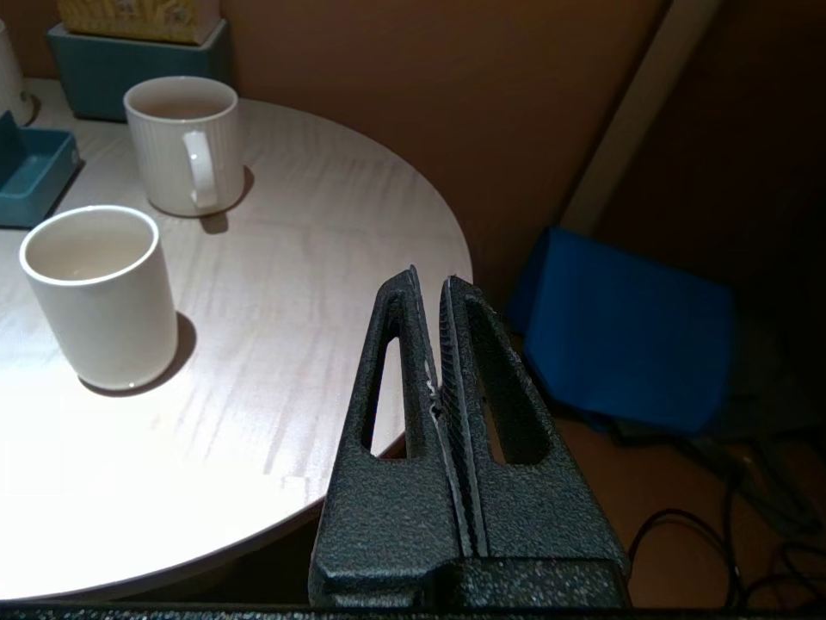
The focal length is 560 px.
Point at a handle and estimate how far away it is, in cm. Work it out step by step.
Pixel: (205, 196)
Edges: (195, 131), (206, 208)
Size in the image = √((206 - 195)² + (208 - 131)²) = 78 px
Physical size ≈ 6.4 cm
Depth = focal length × physical size / size in the image = 560 × 6.4 / 78 = 45.9 cm
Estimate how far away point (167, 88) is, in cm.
50.8
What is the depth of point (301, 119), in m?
0.684
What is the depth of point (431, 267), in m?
0.492
